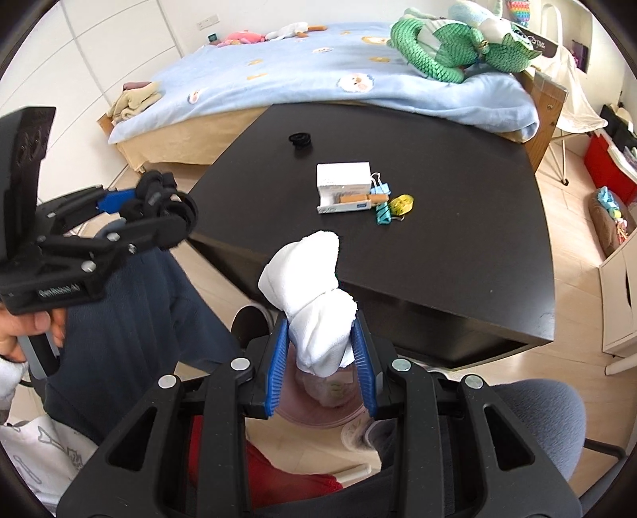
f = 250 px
At which pixel can you see a white box, and how far away, in inches? It may not be in the frame, in which case answer "null".

(344, 187), 11.2 inches

Where in the image do you see the white wad, and how far from the camera (in inches)? It may not be in the frame, in which case answer "null".

(308, 295), 4.4 inches

pixel (404, 369) vs pixel (500, 235), which is further away
Use a full sentence.

Between pixel (404, 369) and pixel (500, 235), the greater distance from the camera belongs to pixel (500, 235).

Of pixel (302, 176) and pixel (202, 79), which sits deeper in the scene? Use a full sentence.

Looking at pixel (302, 176) and pixel (202, 79), the one further back is pixel (202, 79).

